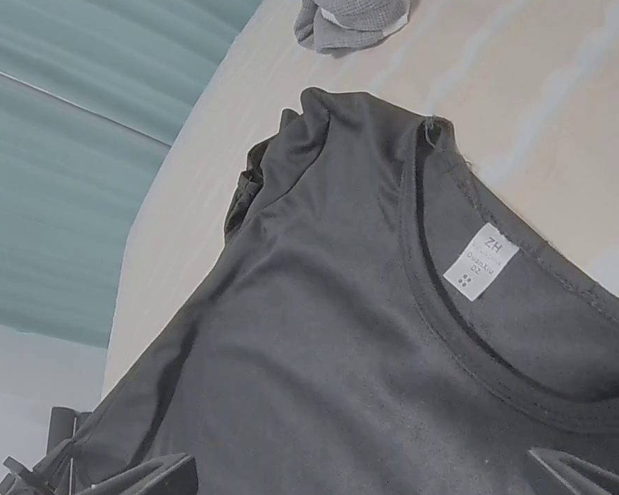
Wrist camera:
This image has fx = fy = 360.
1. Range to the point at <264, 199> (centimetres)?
approx. 34 centimetres
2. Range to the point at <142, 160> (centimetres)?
approx. 162 centimetres
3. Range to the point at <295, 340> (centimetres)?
approx. 24 centimetres
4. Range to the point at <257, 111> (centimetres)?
approx. 52 centimetres
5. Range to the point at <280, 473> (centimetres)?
approx. 21 centimetres
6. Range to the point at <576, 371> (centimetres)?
approx. 10 centimetres
